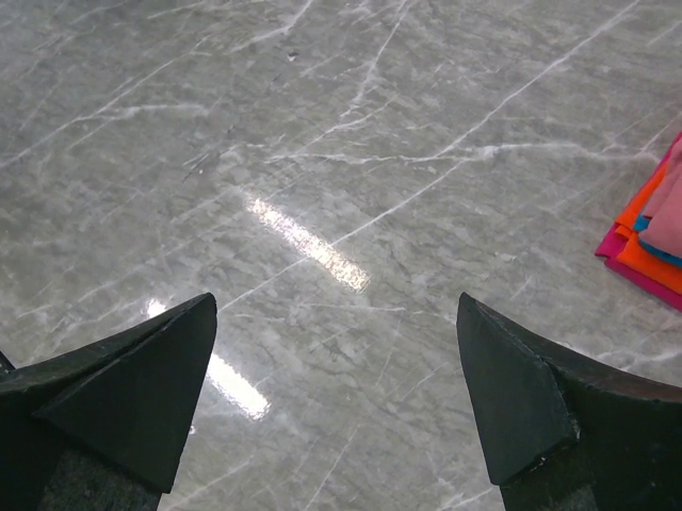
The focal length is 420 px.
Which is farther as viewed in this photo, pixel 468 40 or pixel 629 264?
pixel 468 40

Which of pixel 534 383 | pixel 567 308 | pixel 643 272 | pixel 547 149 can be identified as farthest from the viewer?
pixel 547 149

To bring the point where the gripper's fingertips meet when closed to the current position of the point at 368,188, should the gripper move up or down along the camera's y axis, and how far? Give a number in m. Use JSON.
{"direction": "up", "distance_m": 0.079}

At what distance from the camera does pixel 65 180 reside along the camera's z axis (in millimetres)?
445

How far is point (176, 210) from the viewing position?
0.417m

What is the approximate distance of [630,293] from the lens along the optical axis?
0.341m

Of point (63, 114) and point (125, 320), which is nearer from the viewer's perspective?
point (125, 320)

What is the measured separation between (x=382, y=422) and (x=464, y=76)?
337mm

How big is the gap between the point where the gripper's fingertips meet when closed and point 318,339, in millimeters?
222

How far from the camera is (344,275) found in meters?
0.376

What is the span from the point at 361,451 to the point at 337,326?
102 mm

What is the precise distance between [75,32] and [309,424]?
535mm

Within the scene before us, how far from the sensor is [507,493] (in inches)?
4.02

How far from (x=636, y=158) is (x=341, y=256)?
28.0cm

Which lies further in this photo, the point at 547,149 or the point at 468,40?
the point at 468,40

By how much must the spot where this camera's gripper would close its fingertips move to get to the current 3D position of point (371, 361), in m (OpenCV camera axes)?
(0.024, 0.072, 0.203)

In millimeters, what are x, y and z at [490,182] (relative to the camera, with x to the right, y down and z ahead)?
(130, -65, 384)

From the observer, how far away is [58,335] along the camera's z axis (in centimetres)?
39.5

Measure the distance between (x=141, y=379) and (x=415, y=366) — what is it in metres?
0.277

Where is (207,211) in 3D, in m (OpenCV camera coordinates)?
(-0.140, -0.041, 0.412)

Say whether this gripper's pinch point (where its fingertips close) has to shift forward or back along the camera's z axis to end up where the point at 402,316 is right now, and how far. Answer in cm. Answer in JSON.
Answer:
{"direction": "forward", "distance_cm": 21.0}

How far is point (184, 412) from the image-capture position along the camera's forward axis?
12.2 cm

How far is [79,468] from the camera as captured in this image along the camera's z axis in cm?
7.6

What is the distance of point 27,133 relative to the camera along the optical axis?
47.0 cm

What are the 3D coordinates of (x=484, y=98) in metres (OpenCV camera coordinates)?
(0.132, -0.152, 0.410)

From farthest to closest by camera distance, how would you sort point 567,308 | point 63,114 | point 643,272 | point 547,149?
1. point 63,114
2. point 547,149
3. point 567,308
4. point 643,272

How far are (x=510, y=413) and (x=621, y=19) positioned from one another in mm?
479
